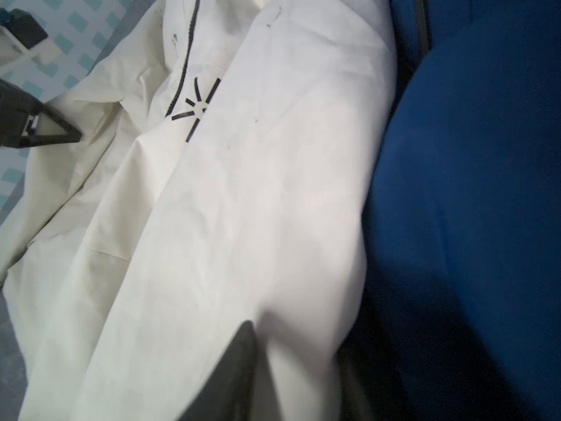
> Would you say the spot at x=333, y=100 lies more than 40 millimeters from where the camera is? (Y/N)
Y
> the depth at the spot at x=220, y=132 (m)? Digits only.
0.145
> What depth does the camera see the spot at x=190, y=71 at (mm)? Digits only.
211
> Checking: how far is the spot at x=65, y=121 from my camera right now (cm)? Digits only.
36.3
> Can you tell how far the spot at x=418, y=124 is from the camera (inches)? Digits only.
3.0
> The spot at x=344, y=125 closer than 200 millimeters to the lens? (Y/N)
Y
